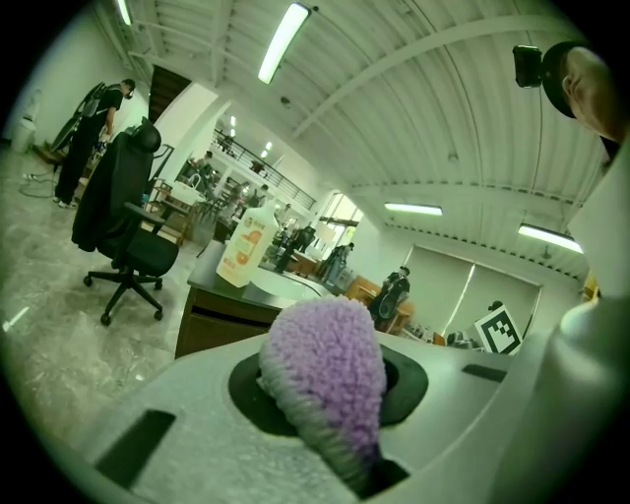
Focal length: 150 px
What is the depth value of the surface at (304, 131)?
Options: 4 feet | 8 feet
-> 8 feet
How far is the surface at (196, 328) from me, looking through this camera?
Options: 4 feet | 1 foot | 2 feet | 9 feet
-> 1 foot
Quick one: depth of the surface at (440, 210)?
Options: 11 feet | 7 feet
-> 7 feet
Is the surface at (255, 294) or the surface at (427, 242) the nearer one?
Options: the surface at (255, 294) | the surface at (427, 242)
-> the surface at (255, 294)
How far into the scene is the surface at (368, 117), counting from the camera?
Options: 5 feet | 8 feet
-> 5 feet
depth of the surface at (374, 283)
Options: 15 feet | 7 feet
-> 15 feet
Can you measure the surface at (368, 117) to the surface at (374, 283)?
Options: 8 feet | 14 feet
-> 14 feet
